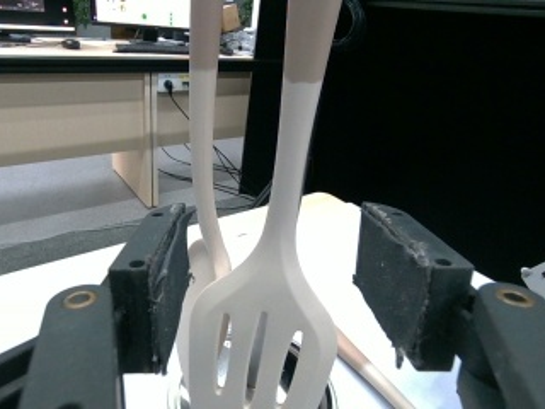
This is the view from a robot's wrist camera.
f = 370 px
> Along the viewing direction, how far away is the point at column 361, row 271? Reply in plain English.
The image puts the point at column 361, row 271 at a depth of 11.0 cm.
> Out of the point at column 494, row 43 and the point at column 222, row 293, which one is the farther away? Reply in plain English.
Of the point at column 494, row 43 and the point at column 222, row 293, the one farther from the camera is the point at column 494, row 43.
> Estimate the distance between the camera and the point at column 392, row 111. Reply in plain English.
From the lens, the point at column 392, row 111 is about 126.0 cm away.
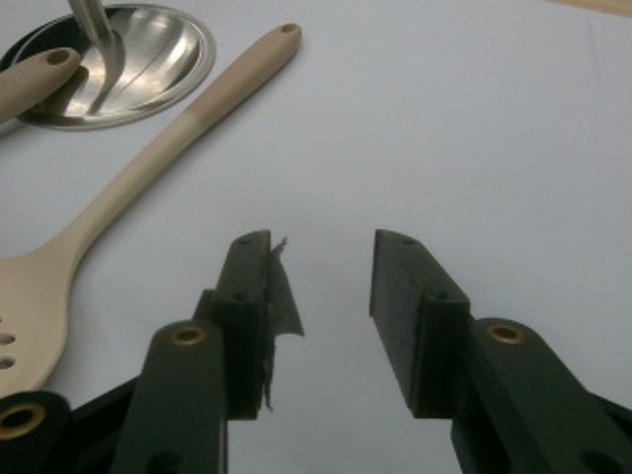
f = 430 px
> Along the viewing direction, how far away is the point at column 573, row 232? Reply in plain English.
The image puts the point at column 573, row 232 at a depth of 21.6 cm.
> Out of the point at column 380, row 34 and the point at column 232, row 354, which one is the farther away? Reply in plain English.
Of the point at column 380, row 34 and the point at column 232, row 354, the one farther from the camera is the point at column 380, row 34.
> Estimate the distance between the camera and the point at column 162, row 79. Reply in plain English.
From the lens, the point at column 162, row 79 is about 26.7 cm away.
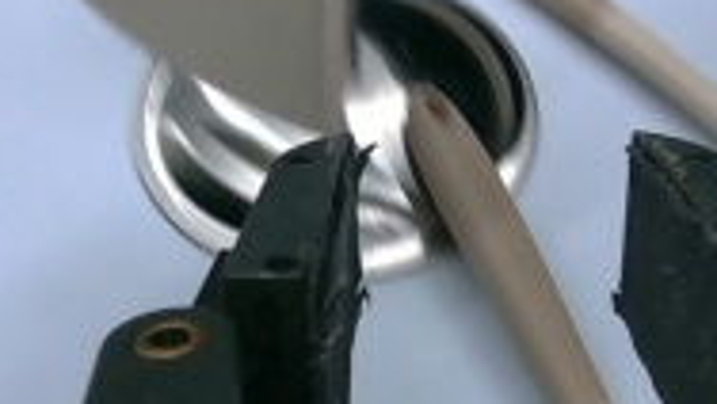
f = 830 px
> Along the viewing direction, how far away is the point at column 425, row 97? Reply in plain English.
The image puts the point at column 425, row 97 at a depth of 26.4 cm.
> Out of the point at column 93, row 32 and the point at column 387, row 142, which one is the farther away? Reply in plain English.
Of the point at column 93, row 32 and the point at column 387, row 142, the one farther from the camera is the point at column 93, row 32.
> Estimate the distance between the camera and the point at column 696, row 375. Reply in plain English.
From the lens, the point at column 696, row 375 is about 8.2 cm away.
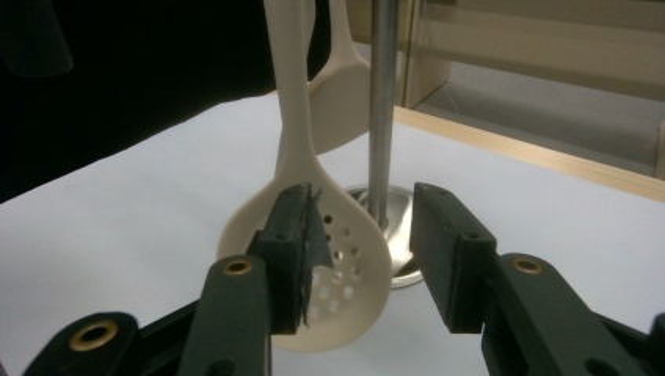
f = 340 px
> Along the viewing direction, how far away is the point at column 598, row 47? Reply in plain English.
The image puts the point at column 598, row 47 at a depth of 118.5 cm.
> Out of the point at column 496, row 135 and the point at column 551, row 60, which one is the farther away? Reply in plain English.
Of the point at column 496, row 135 and the point at column 551, row 60, the one farther from the camera is the point at column 551, row 60.
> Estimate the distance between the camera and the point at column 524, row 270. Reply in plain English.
From the lens, the point at column 524, row 270 is about 6.9 cm away.
